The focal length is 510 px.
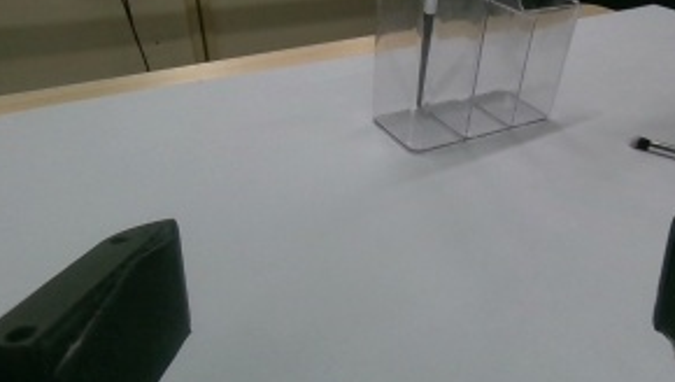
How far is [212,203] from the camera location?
0.937 feet

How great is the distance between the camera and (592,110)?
38.7 centimetres

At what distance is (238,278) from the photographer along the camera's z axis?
0.24 metres

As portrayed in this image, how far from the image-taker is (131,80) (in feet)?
1.58

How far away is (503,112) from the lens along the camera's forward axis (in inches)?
13.60

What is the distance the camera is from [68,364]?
0.06m

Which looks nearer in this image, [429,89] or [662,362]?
[662,362]

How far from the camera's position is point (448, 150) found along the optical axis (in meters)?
0.34

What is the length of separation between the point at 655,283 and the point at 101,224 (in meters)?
0.28

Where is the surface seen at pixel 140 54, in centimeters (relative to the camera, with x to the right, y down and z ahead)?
(-53.7, -37.3, 143.2)

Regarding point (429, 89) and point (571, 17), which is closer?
point (429, 89)

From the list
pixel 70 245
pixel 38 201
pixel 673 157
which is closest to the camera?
pixel 70 245

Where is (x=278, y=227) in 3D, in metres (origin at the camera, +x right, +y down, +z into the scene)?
(-0.031, 0.019, 0.269)

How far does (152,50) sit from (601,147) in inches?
53.47

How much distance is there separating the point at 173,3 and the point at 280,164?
1.27 meters

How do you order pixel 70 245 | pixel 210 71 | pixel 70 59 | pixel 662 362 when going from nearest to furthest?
1. pixel 662 362
2. pixel 70 245
3. pixel 210 71
4. pixel 70 59

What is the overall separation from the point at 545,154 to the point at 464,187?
0.07m

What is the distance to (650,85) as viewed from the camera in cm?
43.2

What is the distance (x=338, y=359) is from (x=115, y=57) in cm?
140.3

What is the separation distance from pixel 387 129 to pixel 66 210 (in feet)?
0.66

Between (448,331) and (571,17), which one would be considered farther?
(571,17)

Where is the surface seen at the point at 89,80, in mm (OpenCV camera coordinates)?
(-657, -293, 1394)

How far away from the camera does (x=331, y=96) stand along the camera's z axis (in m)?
0.40
